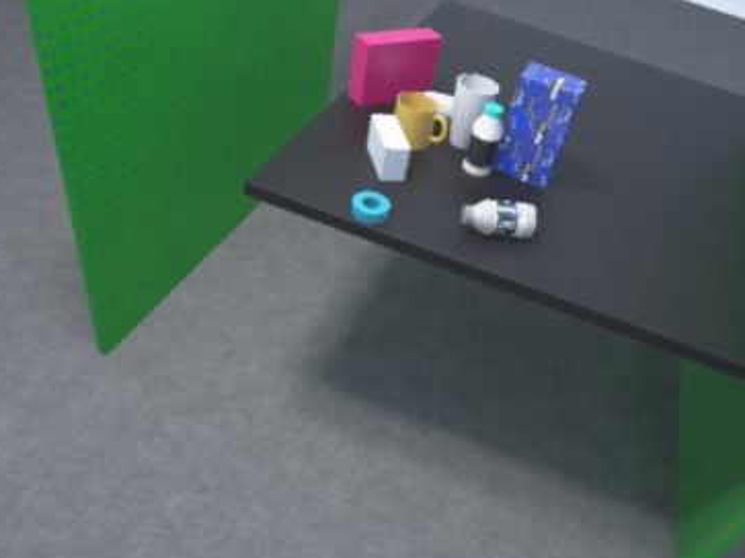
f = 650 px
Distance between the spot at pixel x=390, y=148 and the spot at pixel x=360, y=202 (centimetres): 12
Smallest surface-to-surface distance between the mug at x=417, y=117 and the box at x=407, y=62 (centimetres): 10
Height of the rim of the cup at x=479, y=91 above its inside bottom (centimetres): 12
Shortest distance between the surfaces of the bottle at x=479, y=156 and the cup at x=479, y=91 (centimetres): 3
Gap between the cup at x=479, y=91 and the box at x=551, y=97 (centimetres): 4
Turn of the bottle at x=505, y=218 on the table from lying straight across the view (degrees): 3
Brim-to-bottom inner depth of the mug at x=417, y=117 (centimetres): 7
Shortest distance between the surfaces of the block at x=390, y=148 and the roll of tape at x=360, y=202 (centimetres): 7
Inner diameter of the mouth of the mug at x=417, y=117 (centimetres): 7
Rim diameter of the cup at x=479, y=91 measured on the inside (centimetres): 7
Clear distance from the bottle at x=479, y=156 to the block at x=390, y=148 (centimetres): 13
